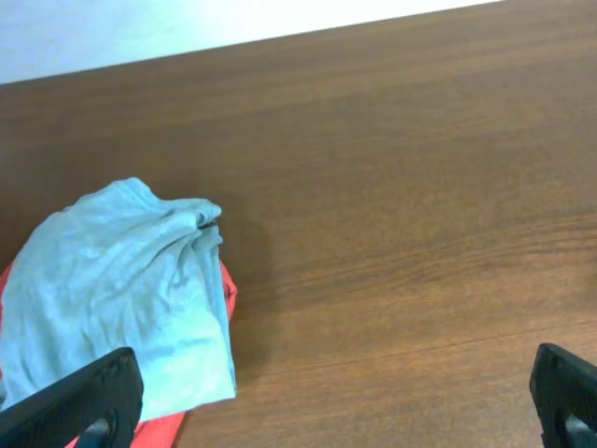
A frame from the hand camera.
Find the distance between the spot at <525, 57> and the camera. About 51.0 centimetres.
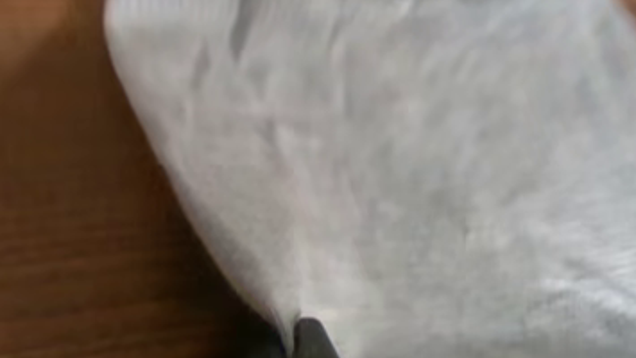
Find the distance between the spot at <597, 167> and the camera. About 18.5 centimetres.
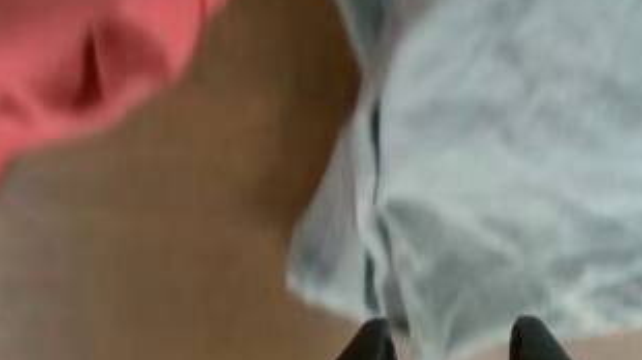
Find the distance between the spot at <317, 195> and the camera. About 19.7 centimetres.
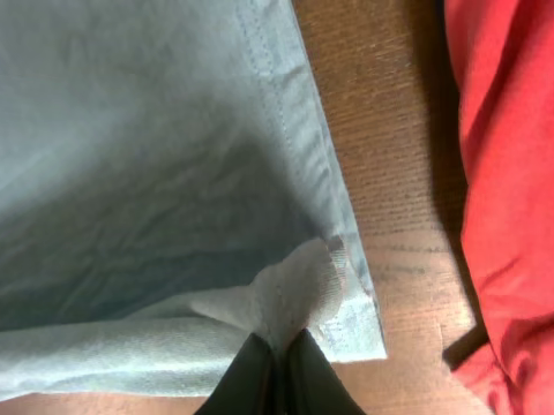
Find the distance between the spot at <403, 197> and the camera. About 15.9 centimetres.
